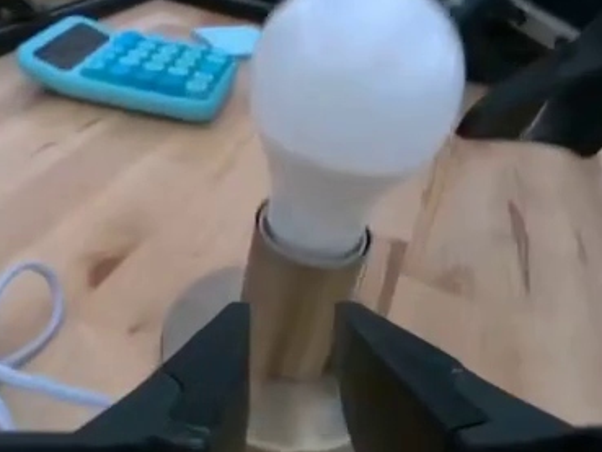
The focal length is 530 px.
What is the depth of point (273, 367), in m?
0.20
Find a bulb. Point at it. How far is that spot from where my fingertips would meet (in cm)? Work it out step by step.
Where the fingertips would meet: at (294, 329), depth ~ 11.0 cm
Bulb: at (359, 67), depth ~ 12.2 cm
Ahead = object depth - fingertip depth = 12.2 - 11.0 = 1.2 cm
Right of the fingertips ~ 1.6 cm
Down from the fingertips ~ -5.8 cm
Straight-line distance = sqrt(ahead**2 + right**2 + down**2) = sqrt(1.2**2 + 1.6**2 + (-5.8)**2) = 6.1 cm
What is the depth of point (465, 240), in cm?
31.8
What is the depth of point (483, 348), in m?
0.25
